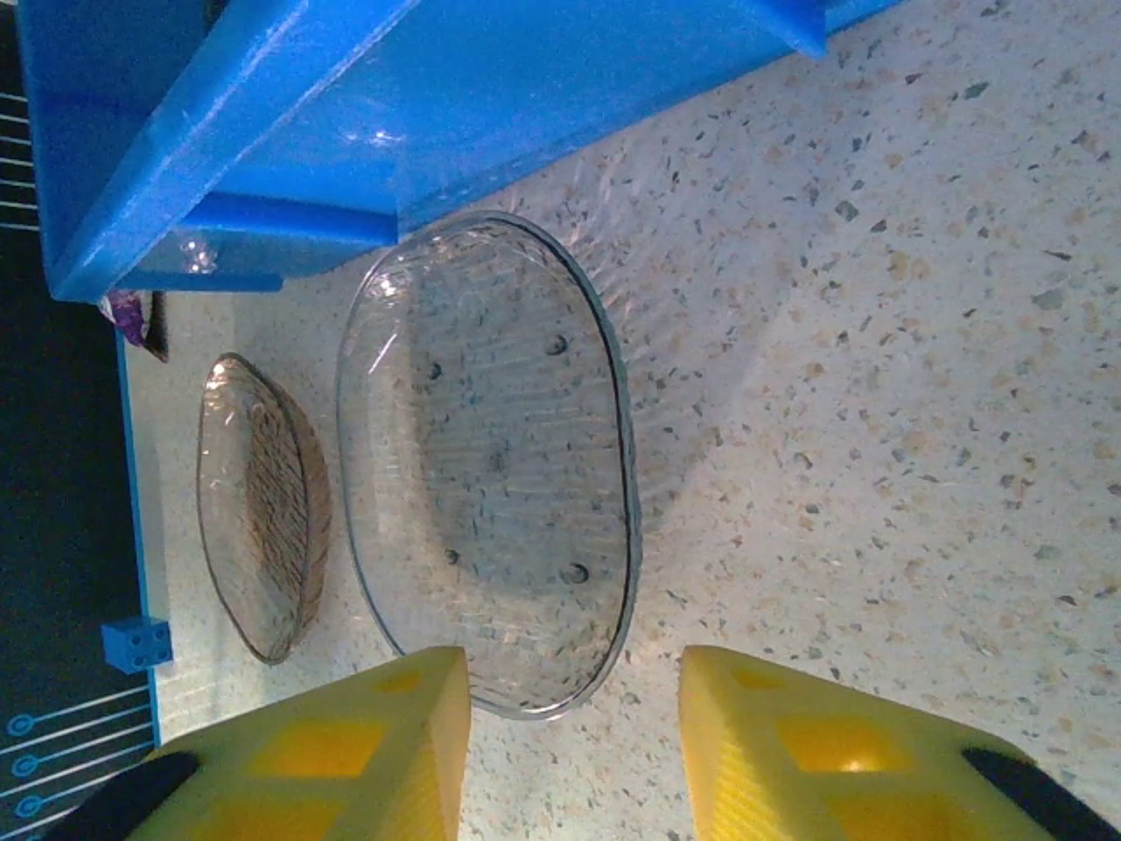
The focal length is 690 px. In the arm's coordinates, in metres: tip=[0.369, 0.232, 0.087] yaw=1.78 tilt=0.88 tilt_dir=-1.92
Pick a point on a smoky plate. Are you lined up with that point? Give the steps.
Smoky plate: at (261, 507)
Spot straight below the gripper: (825, 577)
Gap right in the picture ≈ -0.312 m
Gap up in the picture ≈ -0.017 m (as if seen from straight overhead; perspective puts the point's pixel above the landing spot)
Picture right, in the arm's axes = (cos(yaw), sin(yaw)) = (cos(1.78), sin(1.78)) = (-0.208, 0.978)
Picture up, in the arm's axes = (-sin(yaw), cos(yaw)) = (-0.978, -0.208)
Move = gap right × picture right + gap up × picture up = -0.312 × (-0.208, 0.978) + (-0.017) × (-0.978, -0.208) = (0.082, -0.302) m
Target = tip + move = (0.369, 0.232) + (0.082, -0.302) = (0.451, -0.070) m
Distance to move = √(0.082² + (-0.302)²) = 0.313 m
Lined up (within 0.02 m)? 0.313 ≥ 0.02, so no
